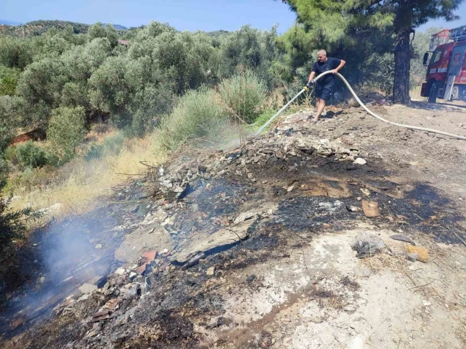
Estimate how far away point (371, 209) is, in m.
3.439
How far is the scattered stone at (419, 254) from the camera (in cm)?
257.8
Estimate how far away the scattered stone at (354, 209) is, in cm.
344.5
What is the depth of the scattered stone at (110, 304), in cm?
271.6
